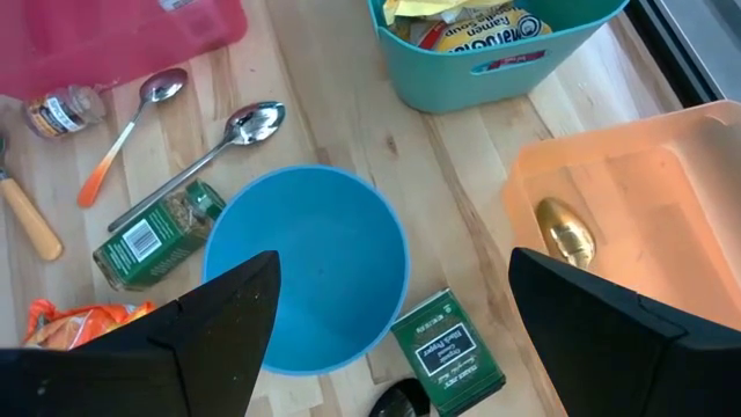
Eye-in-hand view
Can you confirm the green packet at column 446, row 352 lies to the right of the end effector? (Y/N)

Y

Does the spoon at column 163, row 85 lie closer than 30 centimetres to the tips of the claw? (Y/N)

N

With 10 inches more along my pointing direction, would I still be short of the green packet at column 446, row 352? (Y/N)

N

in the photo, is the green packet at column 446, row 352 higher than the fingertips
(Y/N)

N

